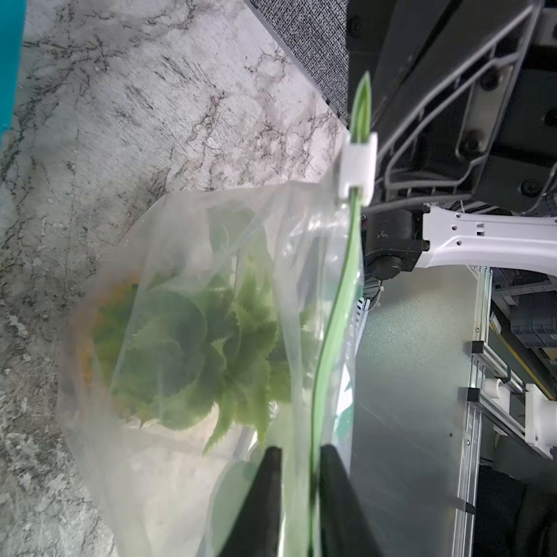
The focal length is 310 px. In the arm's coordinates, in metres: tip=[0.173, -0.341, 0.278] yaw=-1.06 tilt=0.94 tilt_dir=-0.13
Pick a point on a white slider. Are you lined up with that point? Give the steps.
White slider: pixel (357, 163)
Where the gripper would land, going straight down: (121, 396)
Error right in the picture ≈ -0.012 m (measured parallel to the ground, though from here the point appears right of the landing spot)
Error up in the picture ≈ 0.071 m
Picture right, in the arm's axes = (cos(yaw), sin(yaw)) = (cos(-1.06), sin(-1.06)) = (0.489, -0.872)
Picture up, in the arm's axes = (-sin(yaw), cos(yaw)) = (0.872, 0.489)
Move = error right × picture right + error up × picture up = -0.012 × (0.489, -0.872) + 0.071 × (0.872, 0.489) = (0.056, 0.045) m
Target = tip + move = (0.173, -0.341) + (0.056, 0.045) = (0.229, -0.296) m
Distance to move = √(0.056² + 0.045²) = 0.072 m
Lined up (within 0.02 m)? 0.072 ≥ 0.02, so no
